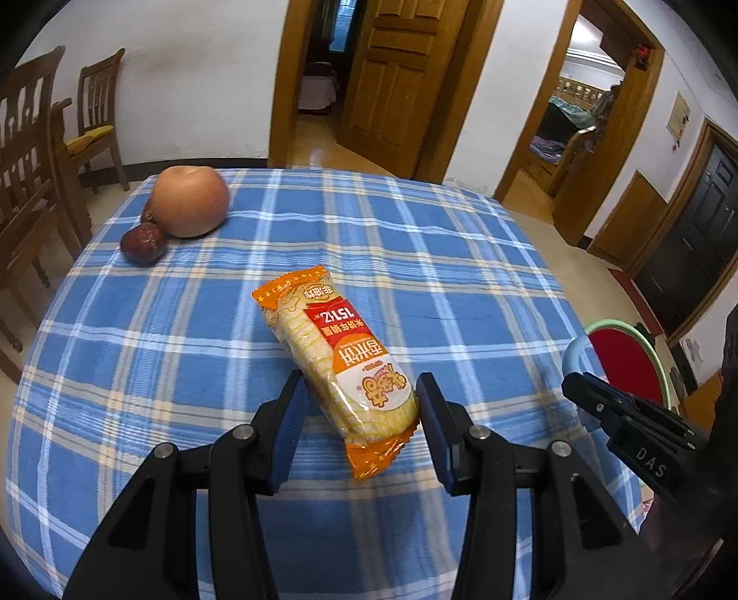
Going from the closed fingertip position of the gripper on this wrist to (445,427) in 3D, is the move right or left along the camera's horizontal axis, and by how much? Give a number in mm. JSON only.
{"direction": "right", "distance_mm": 25}

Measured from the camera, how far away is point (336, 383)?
3.96 inches

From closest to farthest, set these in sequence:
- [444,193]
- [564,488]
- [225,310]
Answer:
[564,488] < [225,310] < [444,193]

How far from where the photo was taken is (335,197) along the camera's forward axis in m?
0.30

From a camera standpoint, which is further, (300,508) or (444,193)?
(444,193)

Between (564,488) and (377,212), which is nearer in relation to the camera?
(564,488)

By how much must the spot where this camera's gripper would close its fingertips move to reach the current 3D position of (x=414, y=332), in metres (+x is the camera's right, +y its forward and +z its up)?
(0.035, 0.071, 0.016)

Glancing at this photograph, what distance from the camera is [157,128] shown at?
1.03m

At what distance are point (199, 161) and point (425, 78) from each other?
4.552ft

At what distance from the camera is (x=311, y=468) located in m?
0.13

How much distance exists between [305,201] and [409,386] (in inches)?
9.55

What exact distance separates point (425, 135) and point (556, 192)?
225.7 centimetres

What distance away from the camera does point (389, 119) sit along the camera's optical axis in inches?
62.05

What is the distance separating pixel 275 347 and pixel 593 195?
7.827 feet

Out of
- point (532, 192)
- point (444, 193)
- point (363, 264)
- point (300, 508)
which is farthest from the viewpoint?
point (532, 192)

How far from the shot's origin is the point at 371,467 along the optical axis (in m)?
0.09

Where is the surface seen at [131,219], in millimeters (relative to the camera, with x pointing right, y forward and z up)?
(-260, 224, 95)

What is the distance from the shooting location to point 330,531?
0.353ft

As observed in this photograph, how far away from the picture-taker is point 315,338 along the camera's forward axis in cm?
11.0

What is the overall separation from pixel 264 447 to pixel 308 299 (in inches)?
2.69

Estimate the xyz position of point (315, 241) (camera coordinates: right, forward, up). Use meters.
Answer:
(-0.044, 0.245, 0.057)

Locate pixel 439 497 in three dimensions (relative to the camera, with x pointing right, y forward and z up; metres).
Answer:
(0.041, 0.128, -0.107)

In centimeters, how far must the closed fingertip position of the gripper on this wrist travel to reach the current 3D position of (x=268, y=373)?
6.5

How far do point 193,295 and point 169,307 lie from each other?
22mm

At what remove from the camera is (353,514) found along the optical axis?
0.12m

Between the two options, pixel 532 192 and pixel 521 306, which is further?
pixel 532 192

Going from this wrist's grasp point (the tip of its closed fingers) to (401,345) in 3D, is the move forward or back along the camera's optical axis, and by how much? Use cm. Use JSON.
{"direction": "forward", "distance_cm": 6.1}
